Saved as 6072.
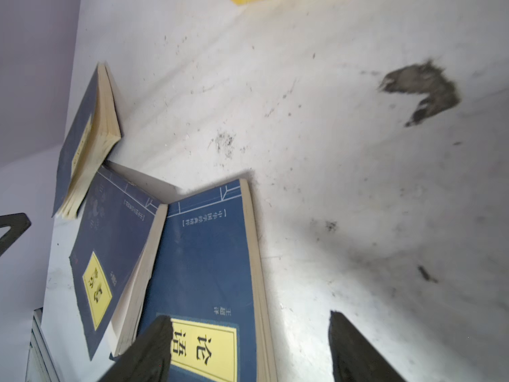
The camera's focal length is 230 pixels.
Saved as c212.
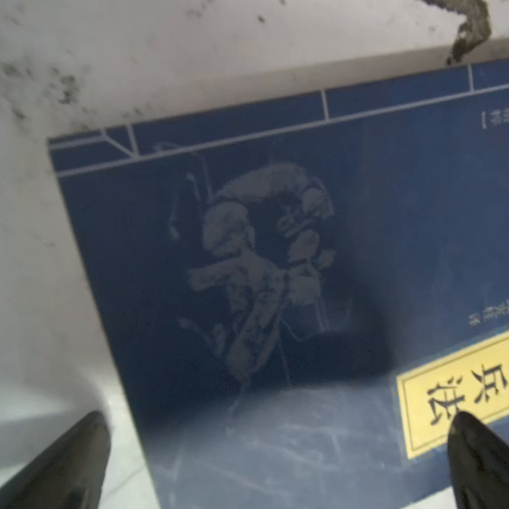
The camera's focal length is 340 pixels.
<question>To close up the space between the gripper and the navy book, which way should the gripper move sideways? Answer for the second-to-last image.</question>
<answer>left</answer>
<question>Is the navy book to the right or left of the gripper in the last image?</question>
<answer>right</answer>
